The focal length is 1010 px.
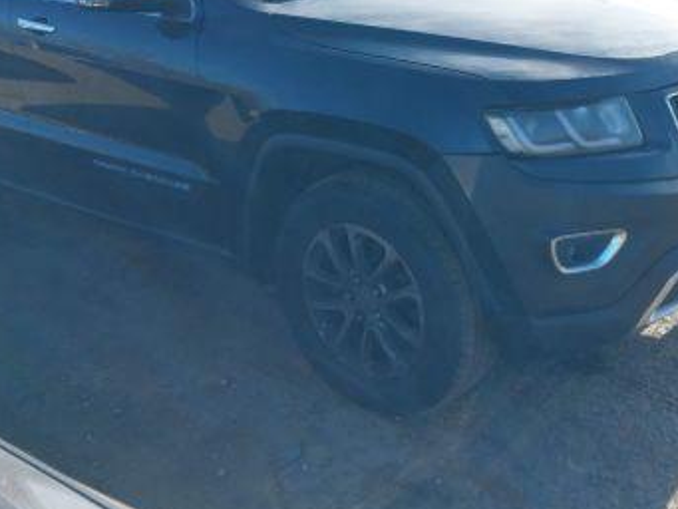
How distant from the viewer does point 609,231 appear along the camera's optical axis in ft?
9.46

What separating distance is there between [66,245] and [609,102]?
133 inches

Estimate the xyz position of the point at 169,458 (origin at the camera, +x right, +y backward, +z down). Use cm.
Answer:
(-57, -347, 69)

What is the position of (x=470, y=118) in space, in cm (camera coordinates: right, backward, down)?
(38, -290, -40)

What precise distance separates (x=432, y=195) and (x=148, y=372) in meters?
1.58

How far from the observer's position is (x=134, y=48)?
12.5 ft

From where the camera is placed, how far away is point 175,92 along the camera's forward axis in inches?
146

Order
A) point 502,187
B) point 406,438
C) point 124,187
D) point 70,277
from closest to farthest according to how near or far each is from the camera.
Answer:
point 502,187 < point 406,438 < point 124,187 < point 70,277

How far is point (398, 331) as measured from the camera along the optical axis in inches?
131

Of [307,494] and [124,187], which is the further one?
[124,187]

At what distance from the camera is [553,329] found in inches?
118

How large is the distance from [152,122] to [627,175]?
1.86 meters

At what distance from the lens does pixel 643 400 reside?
11.6ft

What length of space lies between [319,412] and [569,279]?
115 centimetres

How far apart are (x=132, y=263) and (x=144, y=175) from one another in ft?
3.89

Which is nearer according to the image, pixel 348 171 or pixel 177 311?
pixel 348 171

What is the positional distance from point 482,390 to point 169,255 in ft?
6.63

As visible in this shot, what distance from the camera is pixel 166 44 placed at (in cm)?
370

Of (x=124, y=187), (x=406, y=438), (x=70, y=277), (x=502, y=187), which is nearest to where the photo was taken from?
(x=502, y=187)

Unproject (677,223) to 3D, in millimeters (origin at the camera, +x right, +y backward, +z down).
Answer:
(994, -2930, -91)

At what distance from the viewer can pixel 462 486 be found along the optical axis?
3195 millimetres

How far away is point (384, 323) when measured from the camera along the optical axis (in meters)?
3.37

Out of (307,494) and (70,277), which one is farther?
(70,277)
